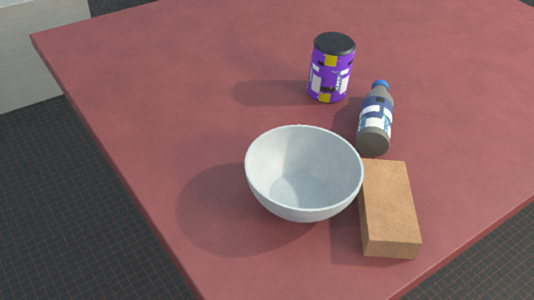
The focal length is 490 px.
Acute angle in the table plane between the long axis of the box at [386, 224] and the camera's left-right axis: 87°
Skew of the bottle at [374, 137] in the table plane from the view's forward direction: 11°
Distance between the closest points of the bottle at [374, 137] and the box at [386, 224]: 3.8 centimeters
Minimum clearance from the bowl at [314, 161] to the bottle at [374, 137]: 5.7 centimeters
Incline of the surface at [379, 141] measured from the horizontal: 90°
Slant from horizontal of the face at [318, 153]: 59°
